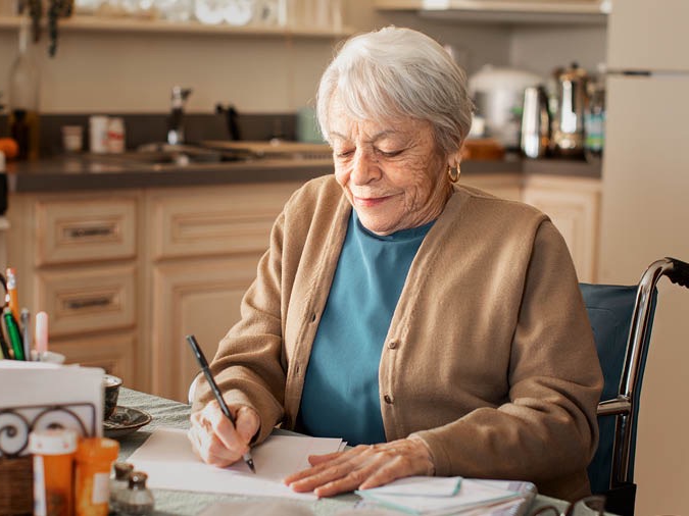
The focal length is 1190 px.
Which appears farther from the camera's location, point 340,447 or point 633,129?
point 633,129

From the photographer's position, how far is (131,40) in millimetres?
3844

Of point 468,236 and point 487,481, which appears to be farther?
point 468,236

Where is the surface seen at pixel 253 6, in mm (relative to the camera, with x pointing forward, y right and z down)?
(3998, -305, -845)

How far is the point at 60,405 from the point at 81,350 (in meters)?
2.06

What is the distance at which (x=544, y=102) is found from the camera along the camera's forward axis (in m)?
3.91

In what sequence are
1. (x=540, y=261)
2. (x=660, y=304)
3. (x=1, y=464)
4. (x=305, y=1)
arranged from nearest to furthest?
1. (x=1, y=464)
2. (x=540, y=261)
3. (x=660, y=304)
4. (x=305, y=1)

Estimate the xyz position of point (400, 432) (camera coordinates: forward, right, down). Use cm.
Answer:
(159, 7, 23)

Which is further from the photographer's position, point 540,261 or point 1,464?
point 540,261

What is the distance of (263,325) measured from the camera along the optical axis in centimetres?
172

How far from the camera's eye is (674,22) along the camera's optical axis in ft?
9.78

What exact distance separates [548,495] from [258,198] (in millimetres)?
1924

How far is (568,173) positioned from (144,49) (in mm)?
1419

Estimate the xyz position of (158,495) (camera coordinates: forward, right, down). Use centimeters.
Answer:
(123, -19, 25)

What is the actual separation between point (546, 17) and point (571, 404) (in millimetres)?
2946

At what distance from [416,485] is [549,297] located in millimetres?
382

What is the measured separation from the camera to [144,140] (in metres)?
3.91

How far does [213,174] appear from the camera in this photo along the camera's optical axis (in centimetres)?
322

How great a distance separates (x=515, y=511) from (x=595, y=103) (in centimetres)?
289

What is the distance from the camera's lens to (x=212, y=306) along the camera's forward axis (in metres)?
3.30

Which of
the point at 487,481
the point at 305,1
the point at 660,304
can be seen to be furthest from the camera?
the point at 305,1

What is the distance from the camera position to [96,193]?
3050 mm

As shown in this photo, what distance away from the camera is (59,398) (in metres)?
1.11
